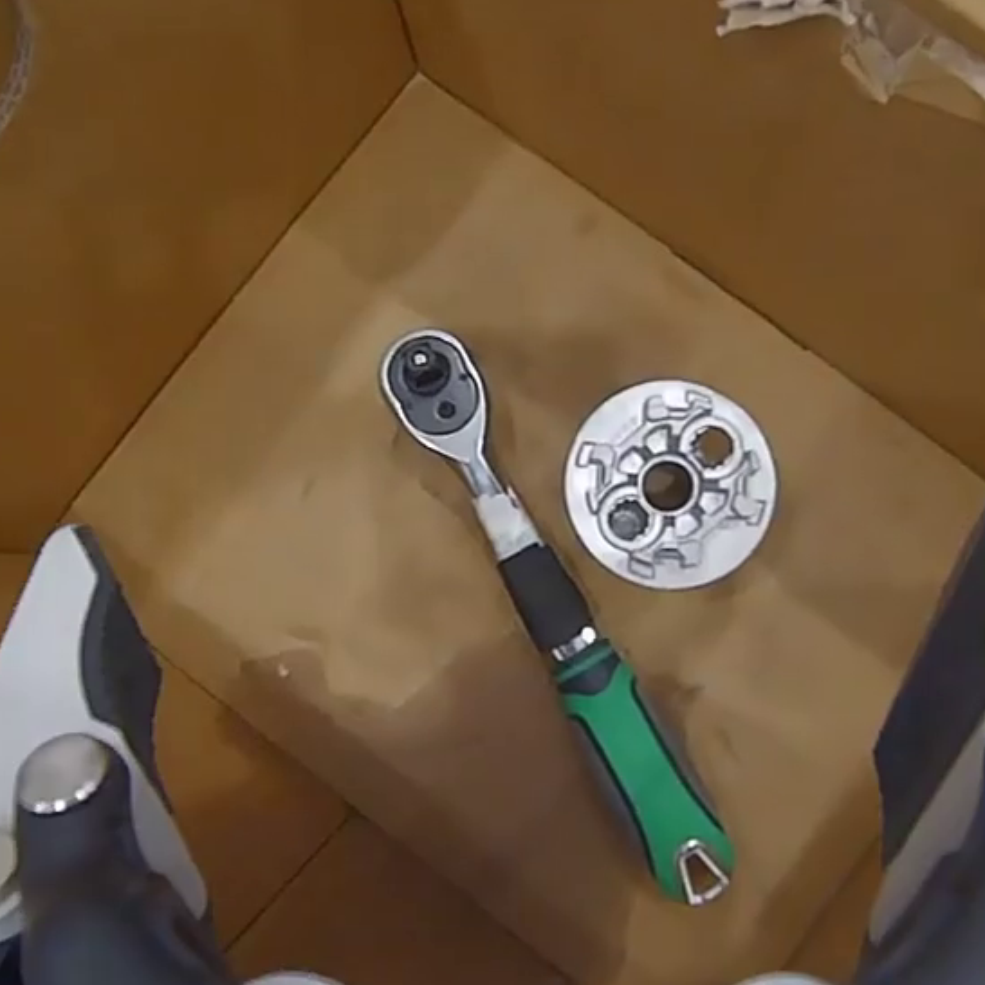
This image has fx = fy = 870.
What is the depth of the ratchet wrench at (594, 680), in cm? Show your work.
True size ≈ 19.7 cm
Edges: (406, 337), (713, 897)
Size in the image = √((713 − 406)² + (897 − 337)²) = 639 px
Depth = focal length × true size / size in the image = 870 × 19.7 / 639 = 26.8 cm
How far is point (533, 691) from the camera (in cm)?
28.9
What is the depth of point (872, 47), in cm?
15.8
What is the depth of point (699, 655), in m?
0.290
